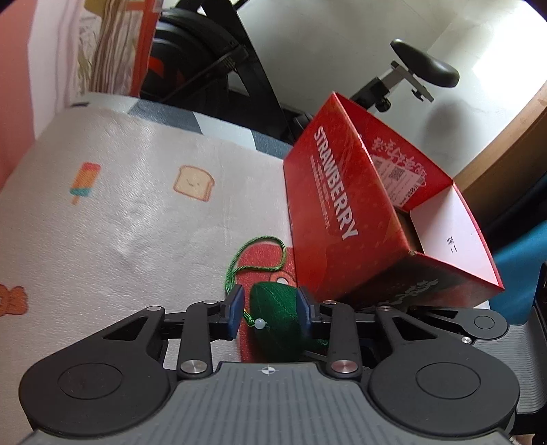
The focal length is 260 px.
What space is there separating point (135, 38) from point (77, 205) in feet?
1.156

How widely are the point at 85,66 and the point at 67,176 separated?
0.181 meters

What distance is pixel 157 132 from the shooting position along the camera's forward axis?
0.271m

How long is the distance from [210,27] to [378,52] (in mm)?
683

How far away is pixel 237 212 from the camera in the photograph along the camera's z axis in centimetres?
26.3

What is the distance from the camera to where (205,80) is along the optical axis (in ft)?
1.915

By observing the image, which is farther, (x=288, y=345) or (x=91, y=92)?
(x=91, y=92)

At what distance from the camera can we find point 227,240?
9.33 inches

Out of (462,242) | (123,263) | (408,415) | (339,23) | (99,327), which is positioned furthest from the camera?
(339,23)

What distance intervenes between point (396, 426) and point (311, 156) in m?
0.272

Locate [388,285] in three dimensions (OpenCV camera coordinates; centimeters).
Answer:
(8.6, 4.0, 16.9)

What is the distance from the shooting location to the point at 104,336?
0.216ft

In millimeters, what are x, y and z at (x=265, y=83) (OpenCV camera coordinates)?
(-15, -418, 642)

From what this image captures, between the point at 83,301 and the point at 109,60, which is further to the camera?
the point at 109,60

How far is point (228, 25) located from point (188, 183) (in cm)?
53.2

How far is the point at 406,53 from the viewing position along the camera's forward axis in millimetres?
536

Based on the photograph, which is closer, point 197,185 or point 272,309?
point 272,309

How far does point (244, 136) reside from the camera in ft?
1.167

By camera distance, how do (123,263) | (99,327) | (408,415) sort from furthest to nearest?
1. (123,263)
2. (99,327)
3. (408,415)

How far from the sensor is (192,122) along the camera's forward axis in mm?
320

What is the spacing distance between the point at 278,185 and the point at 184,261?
16.6 centimetres

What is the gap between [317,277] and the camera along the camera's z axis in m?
0.216

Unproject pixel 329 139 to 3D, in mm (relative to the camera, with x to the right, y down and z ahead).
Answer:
(62, -96, 251)
